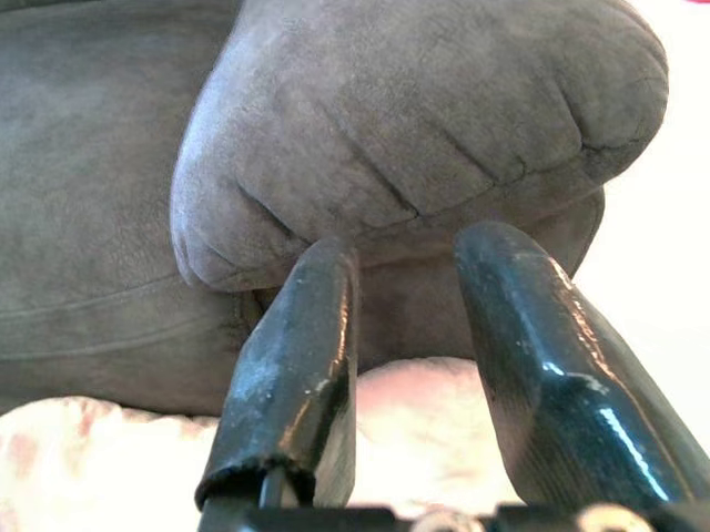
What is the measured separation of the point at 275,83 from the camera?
0.205m

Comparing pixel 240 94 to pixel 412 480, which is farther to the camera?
pixel 412 480

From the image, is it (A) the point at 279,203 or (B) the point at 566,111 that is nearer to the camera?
(B) the point at 566,111

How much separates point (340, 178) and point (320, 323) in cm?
13.4

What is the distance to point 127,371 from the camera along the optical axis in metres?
0.333

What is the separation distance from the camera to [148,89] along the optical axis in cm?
39.1

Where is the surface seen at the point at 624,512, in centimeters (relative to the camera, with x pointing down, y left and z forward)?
(3.2, -3.3, 5.4)

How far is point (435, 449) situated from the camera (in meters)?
0.337

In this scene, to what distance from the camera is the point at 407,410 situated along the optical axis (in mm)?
339

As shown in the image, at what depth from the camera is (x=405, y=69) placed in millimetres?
181

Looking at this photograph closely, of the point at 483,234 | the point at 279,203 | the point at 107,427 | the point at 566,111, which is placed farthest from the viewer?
the point at 107,427

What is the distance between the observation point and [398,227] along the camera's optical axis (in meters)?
0.199

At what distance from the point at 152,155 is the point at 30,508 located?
275mm

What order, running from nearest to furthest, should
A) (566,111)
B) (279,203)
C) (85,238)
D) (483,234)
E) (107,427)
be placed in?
(483,234) → (566,111) → (279,203) → (85,238) → (107,427)

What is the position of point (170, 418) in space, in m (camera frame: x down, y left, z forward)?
(0.138, 0.156, 0.371)

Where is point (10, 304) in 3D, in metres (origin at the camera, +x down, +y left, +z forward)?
(0.036, 0.248, 0.316)

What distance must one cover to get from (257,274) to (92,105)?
0.263 m

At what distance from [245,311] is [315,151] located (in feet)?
0.526

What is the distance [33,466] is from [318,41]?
363mm

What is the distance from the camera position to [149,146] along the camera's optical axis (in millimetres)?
345

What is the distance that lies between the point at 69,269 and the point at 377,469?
10.46 inches

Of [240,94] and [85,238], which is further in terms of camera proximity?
[85,238]

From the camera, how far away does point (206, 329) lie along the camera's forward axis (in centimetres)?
30.6
